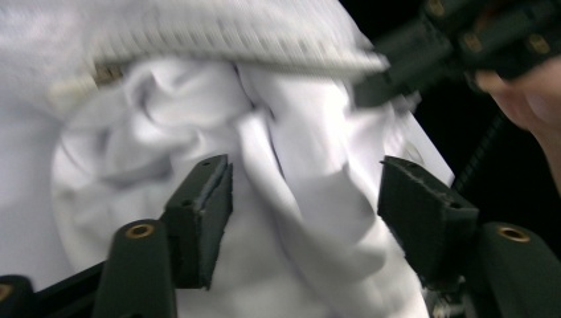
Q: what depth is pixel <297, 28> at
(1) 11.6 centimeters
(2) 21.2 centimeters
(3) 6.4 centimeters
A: 1
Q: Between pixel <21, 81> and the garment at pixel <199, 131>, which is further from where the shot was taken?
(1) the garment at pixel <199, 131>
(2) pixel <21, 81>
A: 2
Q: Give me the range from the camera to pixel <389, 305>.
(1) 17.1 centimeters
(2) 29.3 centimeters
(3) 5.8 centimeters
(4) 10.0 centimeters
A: 4
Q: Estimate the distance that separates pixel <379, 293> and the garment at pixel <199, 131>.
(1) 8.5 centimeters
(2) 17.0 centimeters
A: 1
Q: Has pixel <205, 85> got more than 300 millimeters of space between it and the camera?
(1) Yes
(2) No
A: 2
